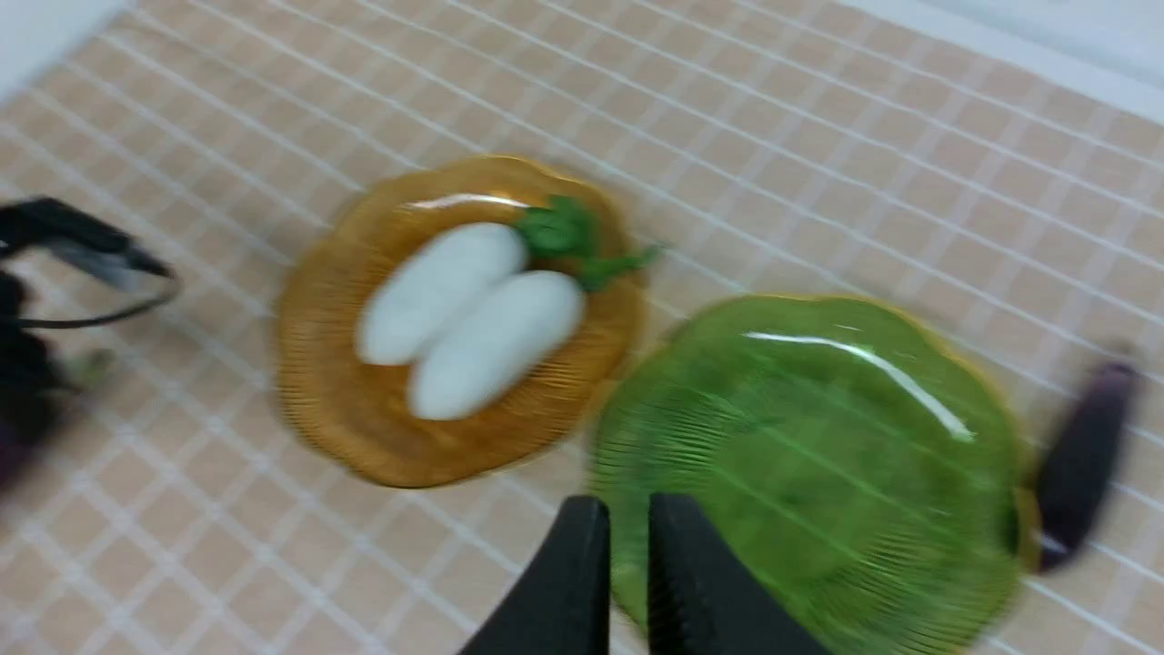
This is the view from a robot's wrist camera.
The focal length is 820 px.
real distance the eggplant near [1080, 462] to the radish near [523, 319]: 29.7 cm
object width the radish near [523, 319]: 4.9 cm
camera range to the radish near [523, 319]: 46.4 cm
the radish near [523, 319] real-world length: 12.0 cm
